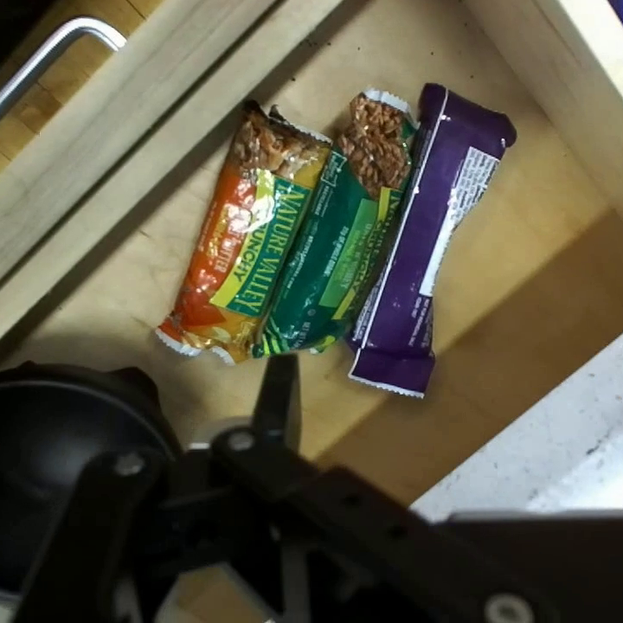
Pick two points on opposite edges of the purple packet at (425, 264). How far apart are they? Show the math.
Actual size ≈ 14.3 cm
Endpoints: (389, 389), (472, 103)
Size in pixels = √((472 − 389)² + (389 − 103)²) = 298 px
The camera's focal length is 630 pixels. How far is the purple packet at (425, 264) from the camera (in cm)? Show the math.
Depth = focal length × actual size ÷ size in pixels = 630 × 14.3 ÷ 298 = 30.2 cm
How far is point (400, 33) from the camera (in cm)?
28.5
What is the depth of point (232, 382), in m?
0.337
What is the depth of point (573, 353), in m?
0.353
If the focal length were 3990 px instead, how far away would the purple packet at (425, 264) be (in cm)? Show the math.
Depth = focal length × actual size ÷ size in pixels = 3990 × 14.3 ÷ 298 = 191.5 cm
